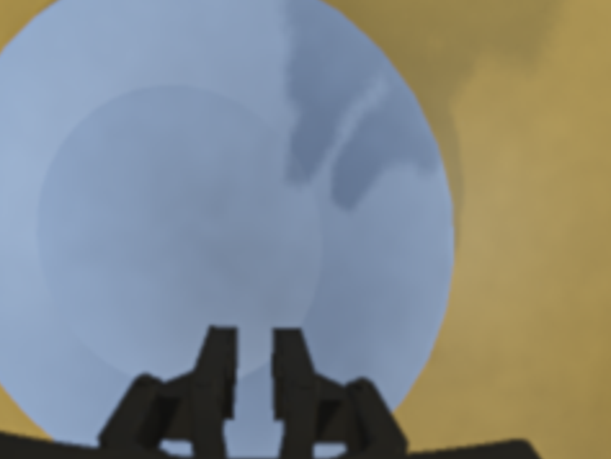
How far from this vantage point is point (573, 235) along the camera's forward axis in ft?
0.644

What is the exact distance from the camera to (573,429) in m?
0.208

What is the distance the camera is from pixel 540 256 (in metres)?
0.199

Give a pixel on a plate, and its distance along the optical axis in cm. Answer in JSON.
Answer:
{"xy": [194, 199], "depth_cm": 20.6}

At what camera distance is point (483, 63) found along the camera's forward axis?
0.191m

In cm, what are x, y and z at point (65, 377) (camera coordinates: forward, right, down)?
(21.9, -12.1, 7.8)

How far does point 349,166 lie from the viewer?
0.631ft

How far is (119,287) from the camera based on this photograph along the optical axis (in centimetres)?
21.6

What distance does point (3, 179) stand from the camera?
208mm

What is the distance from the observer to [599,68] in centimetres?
18.5
